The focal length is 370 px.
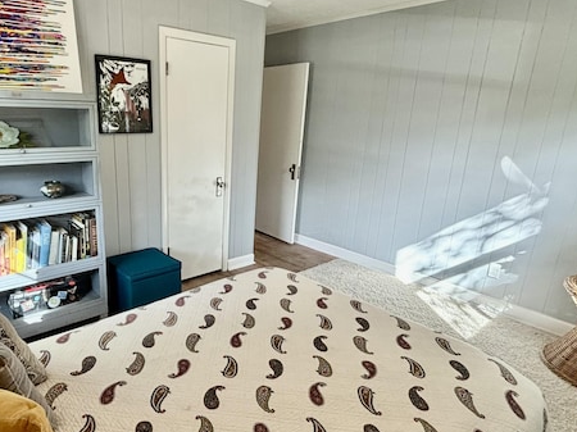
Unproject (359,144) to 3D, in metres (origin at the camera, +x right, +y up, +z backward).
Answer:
(0.71, 0.74, -3.92)

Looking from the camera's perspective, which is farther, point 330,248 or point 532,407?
point 330,248

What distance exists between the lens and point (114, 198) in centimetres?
272

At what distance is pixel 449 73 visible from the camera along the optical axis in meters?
3.29

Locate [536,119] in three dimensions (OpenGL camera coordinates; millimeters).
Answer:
(1799, 710, -2950)

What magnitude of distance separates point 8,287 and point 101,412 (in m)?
1.44

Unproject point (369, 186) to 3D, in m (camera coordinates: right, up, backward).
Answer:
(0.81, 0.31, -3.92)

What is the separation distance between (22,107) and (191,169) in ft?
4.46

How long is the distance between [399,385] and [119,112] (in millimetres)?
2460

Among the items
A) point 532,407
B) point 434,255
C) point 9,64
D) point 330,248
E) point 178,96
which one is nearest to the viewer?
point 532,407

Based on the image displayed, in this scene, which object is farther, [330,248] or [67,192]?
[330,248]

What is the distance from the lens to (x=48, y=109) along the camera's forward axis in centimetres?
230

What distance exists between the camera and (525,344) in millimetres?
2861

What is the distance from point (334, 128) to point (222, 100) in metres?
1.39

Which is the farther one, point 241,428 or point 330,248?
point 330,248

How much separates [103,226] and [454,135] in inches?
116

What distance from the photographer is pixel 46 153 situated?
209cm

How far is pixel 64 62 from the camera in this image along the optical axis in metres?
2.24

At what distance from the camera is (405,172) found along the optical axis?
3657 millimetres

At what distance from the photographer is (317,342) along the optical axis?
1655 millimetres

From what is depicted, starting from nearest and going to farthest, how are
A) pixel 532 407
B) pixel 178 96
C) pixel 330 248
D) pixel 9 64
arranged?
pixel 532 407, pixel 9 64, pixel 178 96, pixel 330 248

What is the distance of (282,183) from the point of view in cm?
459

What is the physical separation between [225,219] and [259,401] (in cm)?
238
